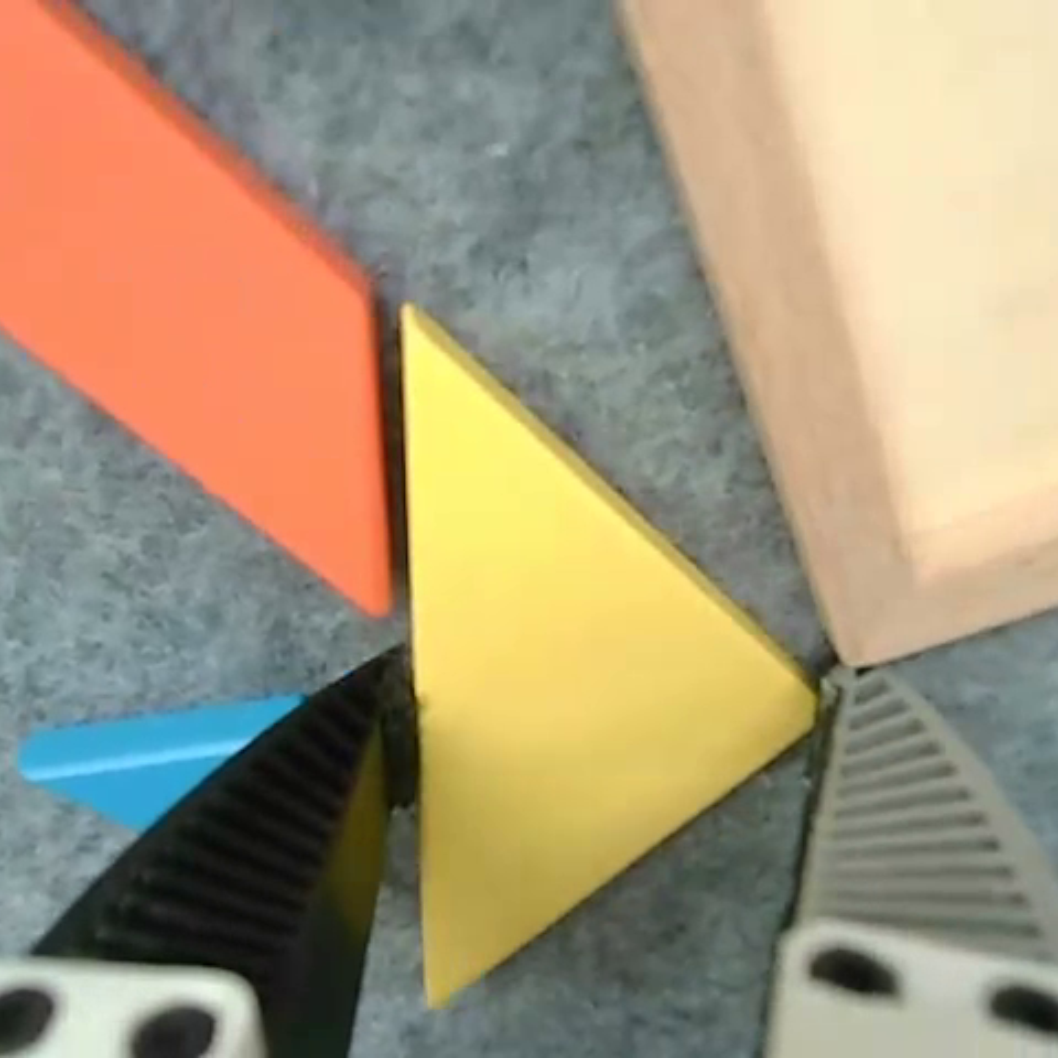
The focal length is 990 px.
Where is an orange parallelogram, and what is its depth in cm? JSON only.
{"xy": [157, 289], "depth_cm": 8.7}
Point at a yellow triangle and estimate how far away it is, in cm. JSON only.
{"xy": [552, 640], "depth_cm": 10.9}
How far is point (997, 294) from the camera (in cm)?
9.7
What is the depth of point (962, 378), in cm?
10.1
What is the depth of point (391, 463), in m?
0.11
